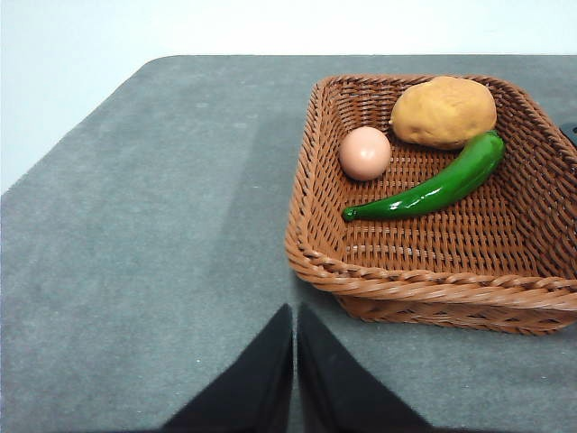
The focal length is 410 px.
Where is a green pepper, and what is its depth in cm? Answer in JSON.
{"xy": [434, 188], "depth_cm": 30.5}
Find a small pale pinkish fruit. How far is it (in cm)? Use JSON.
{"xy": [365, 152], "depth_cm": 32.7}
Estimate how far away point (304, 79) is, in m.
0.592
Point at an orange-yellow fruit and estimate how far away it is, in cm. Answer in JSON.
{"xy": [443, 111], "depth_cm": 35.3}
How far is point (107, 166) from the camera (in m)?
0.398
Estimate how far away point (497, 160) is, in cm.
33.7
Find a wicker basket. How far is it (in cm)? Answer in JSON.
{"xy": [424, 280], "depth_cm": 19.9}
